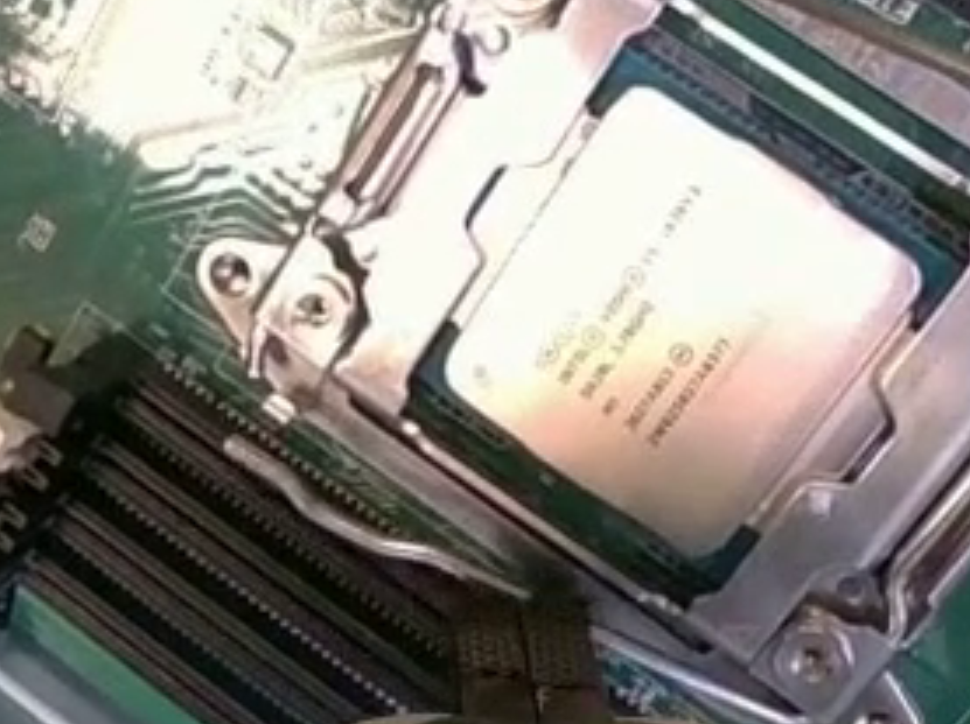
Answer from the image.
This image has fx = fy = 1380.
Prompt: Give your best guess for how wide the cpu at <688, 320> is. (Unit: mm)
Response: 37

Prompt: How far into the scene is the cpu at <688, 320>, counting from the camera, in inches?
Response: 5.8

